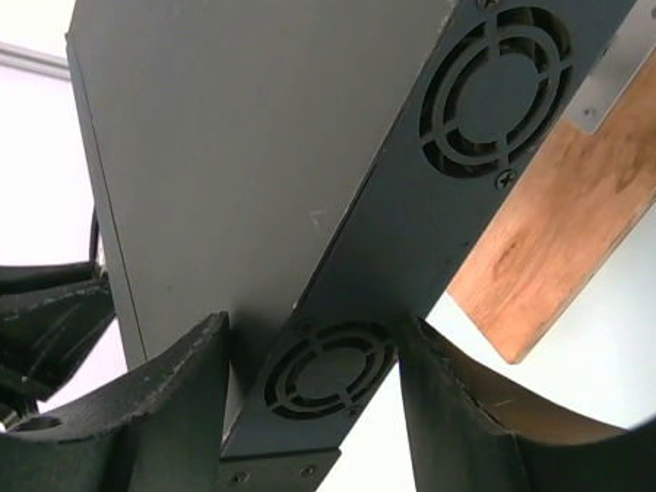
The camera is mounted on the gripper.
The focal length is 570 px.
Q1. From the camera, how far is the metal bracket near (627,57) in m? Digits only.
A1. 0.383

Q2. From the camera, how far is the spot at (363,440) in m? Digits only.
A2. 0.588

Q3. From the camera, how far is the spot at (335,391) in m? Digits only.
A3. 0.157

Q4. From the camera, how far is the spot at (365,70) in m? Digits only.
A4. 0.116

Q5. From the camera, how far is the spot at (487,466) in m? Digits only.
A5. 0.071

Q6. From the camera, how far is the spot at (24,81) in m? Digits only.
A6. 0.887

